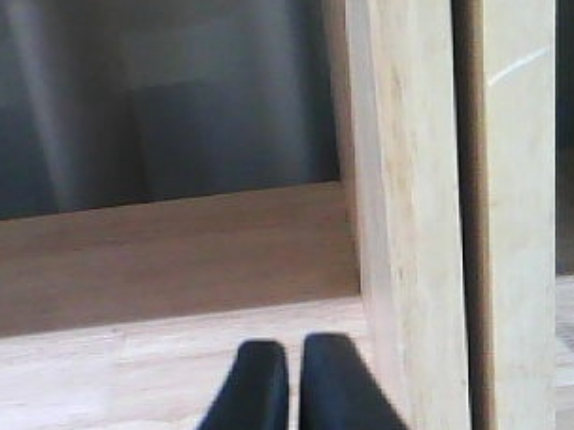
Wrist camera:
From where this photo was taken, how far away is pixel column 269, row 163 in m? Round it.
About 0.62 m
How much farther from the viewer is pixel column 391, row 357 than pixel column 342, row 383 in m? Round it.
About 0.17 m
What's the additional depth of pixel column 91, row 134 compared with pixel column 461, row 121 in m? Round it.
About 0.40 m
What depth would a depth sensor at the camera report for pixel column 412, row 427 in m? Round it.
About 0.25 m
the depth at pixel column 282, row 12 in m? Round it.
About 0.58 m
What's the distance between pixel column 412, row 427 and pixel column 269, row 163 in m? Round it.
About 0.39 m
Please compute the straight-line distance between pixel column 282, row 12 and pixel column 342, row 383. Use m. Round it.
About 0.50 m
